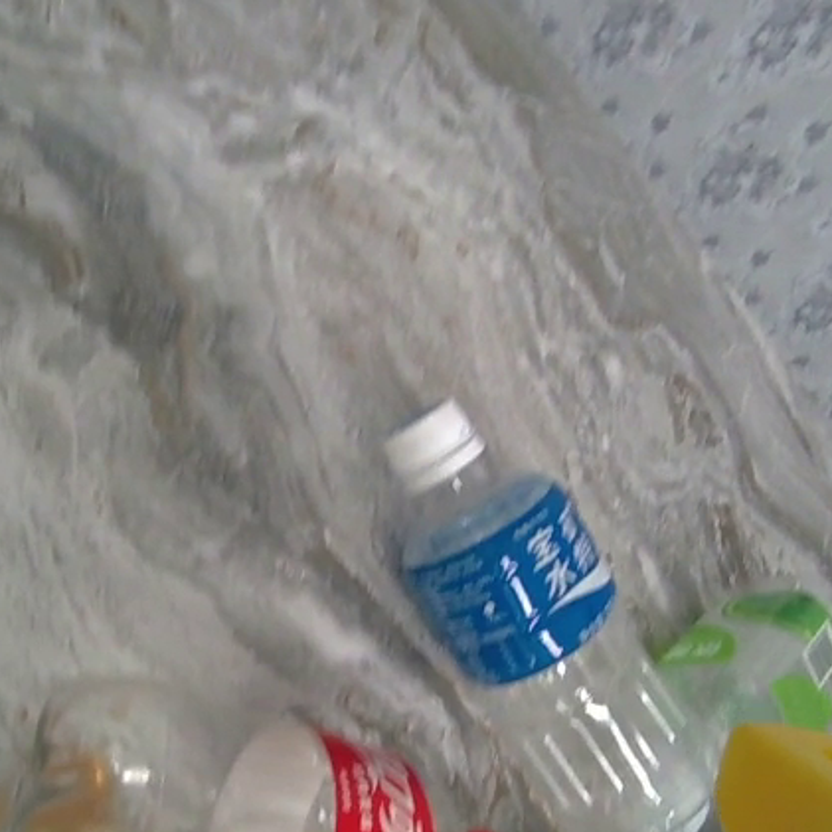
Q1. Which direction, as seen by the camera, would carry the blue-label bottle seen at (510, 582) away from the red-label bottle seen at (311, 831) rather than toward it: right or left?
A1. right

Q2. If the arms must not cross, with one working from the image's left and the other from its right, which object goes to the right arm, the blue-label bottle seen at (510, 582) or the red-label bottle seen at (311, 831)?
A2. the blue-label bottle

